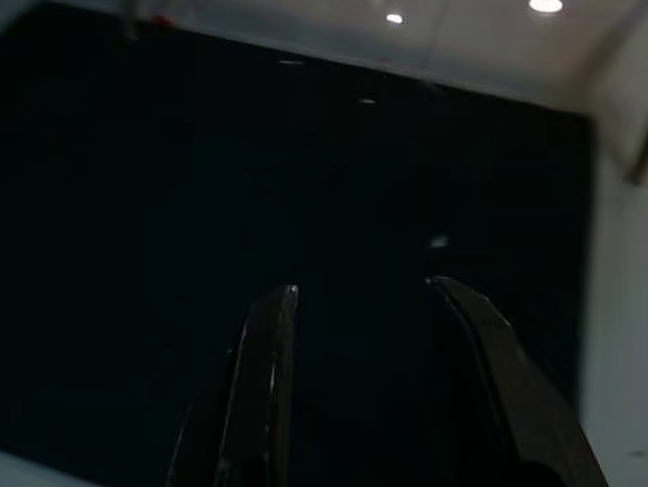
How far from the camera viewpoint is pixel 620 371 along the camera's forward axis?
817 mm

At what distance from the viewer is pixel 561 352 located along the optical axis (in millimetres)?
825

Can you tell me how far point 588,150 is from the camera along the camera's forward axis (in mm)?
1016

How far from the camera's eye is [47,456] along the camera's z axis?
0.770 meters

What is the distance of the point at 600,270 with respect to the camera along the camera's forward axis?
2.920ft

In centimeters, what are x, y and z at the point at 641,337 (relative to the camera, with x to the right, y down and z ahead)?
(48.7, 14.3, 84.1)

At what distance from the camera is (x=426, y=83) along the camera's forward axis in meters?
1.111

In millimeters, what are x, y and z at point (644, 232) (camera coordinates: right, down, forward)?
(546, -20, 927)

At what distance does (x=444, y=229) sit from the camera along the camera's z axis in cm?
92.2

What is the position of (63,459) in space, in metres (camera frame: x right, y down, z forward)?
(-0.360, 0.298, 0.767)

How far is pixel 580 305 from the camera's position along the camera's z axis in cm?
86.2

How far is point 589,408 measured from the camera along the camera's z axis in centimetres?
79.1
